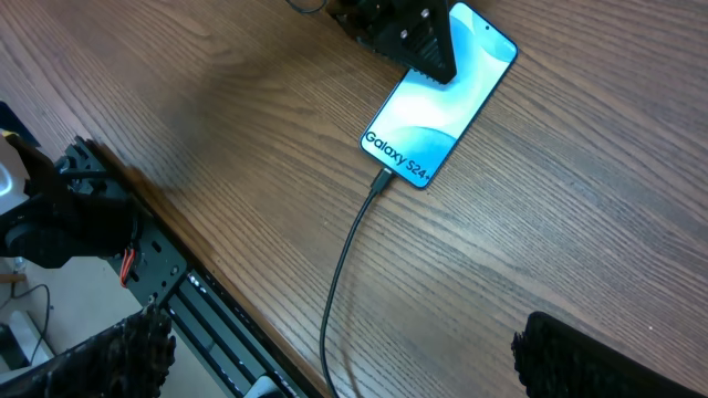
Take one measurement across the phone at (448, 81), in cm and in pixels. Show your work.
Actual span: about 16.0 cm
Edge pixels: (390, 167), (489, 23)
Span in the image = sqrt((489 - 390)^2 + (167 - 23)^2) = 175 px
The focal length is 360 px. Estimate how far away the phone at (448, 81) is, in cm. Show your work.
Depth = focal length * actual span / span in the image = 360 * 16.0 / 175 = 32.9 cm
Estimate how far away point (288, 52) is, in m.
0.401
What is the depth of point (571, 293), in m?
0.287
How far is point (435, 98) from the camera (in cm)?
33.3
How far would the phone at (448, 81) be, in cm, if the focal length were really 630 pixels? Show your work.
Depth = focal length * actual span / span in the image = 630 * 16.0 / 175 = 57.6 cm
